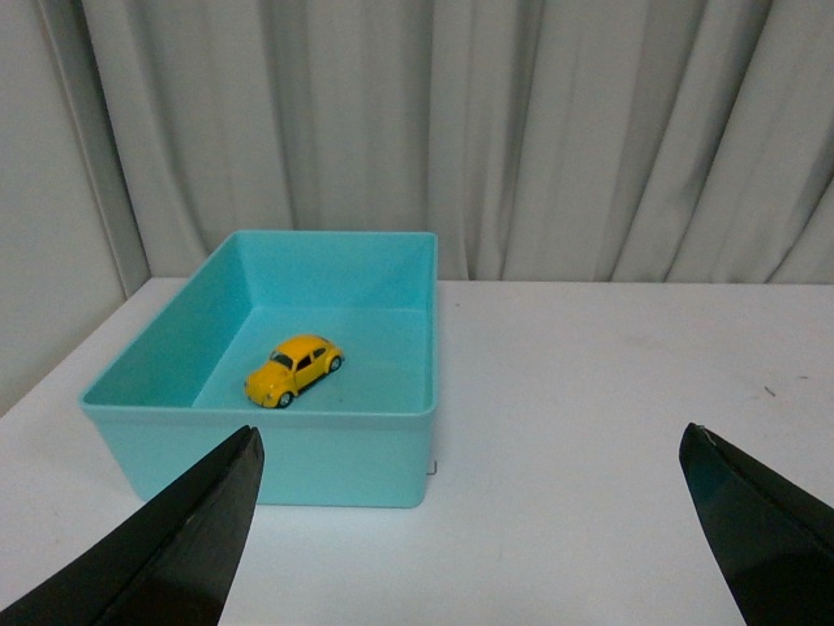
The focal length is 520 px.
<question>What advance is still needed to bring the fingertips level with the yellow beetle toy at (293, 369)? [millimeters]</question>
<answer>Still 311 millimeters.</answer>
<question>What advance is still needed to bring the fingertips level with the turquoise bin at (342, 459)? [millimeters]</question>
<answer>Still 182 millimeters.</answer>
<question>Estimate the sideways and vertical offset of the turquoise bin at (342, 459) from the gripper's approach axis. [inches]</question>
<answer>The in-plane displacement from the gripper axis to the turquoise bin at (342, 459) amounts to 2.3 inches to the left and 7.5 inches down.</answer>
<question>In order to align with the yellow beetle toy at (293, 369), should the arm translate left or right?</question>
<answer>Hmm, left.</answer>
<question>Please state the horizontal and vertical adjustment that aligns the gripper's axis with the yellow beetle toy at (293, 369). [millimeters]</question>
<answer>Shift 120 millimeters to the left and 207 millimeters down.</answer>
